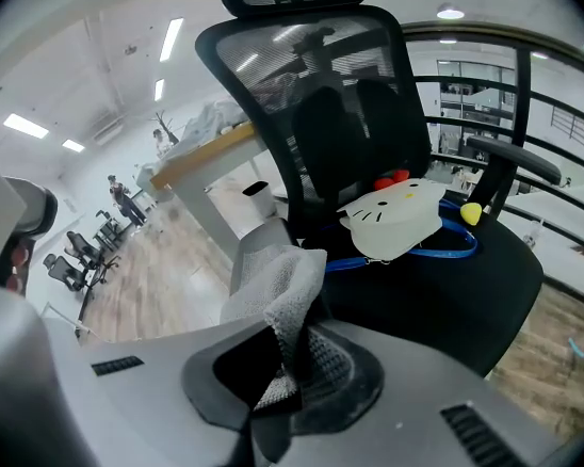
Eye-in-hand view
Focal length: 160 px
Give a pixel on a chair, and its distance along the optical axis in cm.

(314, 119), 29.2 cm

